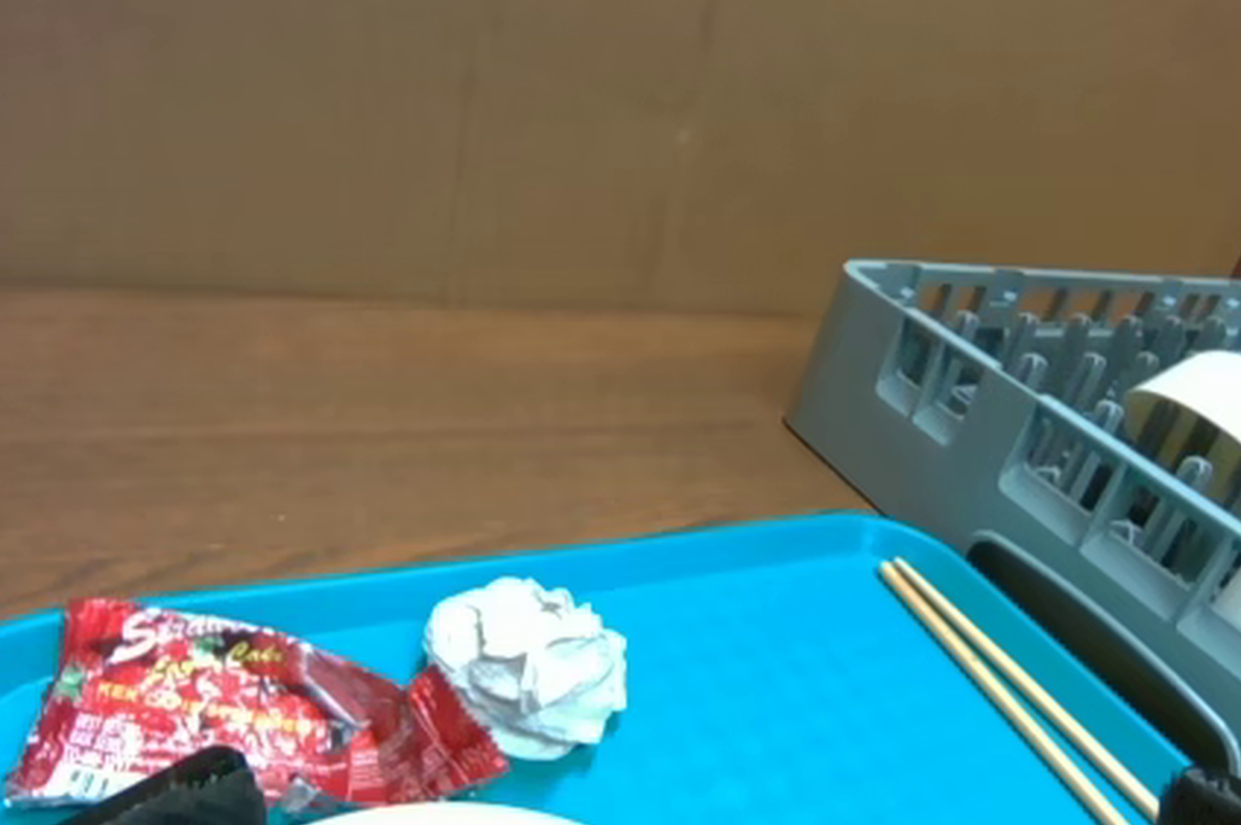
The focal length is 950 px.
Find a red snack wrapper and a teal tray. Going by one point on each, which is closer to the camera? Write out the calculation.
Red snack wrapper: at (177, 683), depth ≈ 27.9 cm
Teal tray: at (809, 756), depth ≈ 34.7 cm
Compare the depths: 27.9 < 34.7
Answer: red snack wrapper
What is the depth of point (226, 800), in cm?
9.0
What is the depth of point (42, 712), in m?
0.258
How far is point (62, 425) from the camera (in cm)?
41.4
